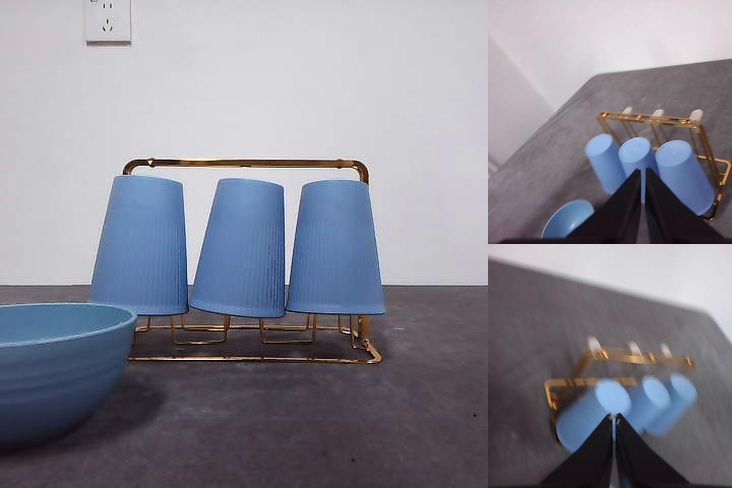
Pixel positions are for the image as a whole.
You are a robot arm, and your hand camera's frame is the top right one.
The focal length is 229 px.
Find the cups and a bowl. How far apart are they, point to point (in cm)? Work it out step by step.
Cups: at (681, 173), depth ≈ 33.2 cm
Bowl: at (569, 218), depth ≈ 49.5 cm
Gap in the image plane ≈ 25.2 cm
Depth gap = 49.5 - 33.2 = 16.3 cm
Distance = sqrt(gap in the image plane^2 + depth gap^2) = sqrt(25.2^2 + 16.3^2) = 30.0 cm
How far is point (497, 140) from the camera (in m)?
1.41
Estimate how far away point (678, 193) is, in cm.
34.8
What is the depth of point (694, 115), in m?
0.39
